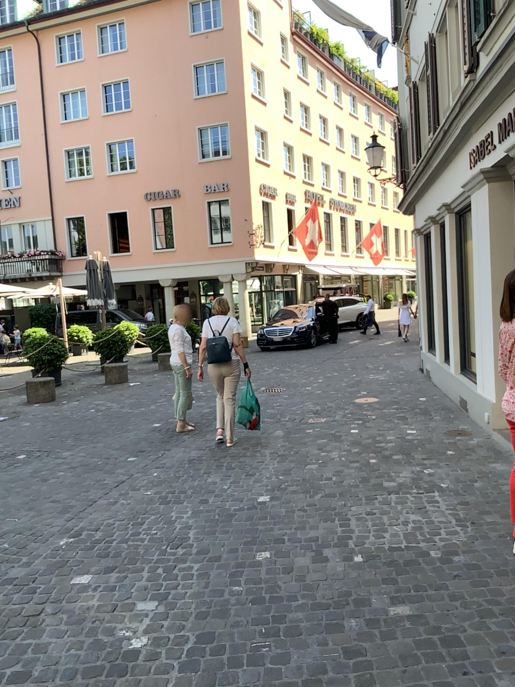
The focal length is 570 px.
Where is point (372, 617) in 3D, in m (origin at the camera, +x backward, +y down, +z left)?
(-2.73, 1.31, -0.54)

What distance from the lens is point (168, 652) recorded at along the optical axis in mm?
2607

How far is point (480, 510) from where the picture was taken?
393 centimetres

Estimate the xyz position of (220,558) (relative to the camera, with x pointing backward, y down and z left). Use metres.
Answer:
(-3.52, 1.33, 0.24)

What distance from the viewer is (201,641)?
267 centimetres

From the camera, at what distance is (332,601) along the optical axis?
2.91 m

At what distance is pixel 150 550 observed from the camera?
3725mm

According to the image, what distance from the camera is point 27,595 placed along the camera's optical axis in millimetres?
3217

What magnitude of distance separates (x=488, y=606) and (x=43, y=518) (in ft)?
10.6

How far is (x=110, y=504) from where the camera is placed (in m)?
4.64

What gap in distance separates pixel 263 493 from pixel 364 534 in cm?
113

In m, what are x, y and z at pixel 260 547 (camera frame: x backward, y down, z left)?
(-3.62, 1.30, -0.01)

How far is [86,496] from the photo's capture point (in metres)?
4.88

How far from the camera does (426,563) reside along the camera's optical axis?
3217mm
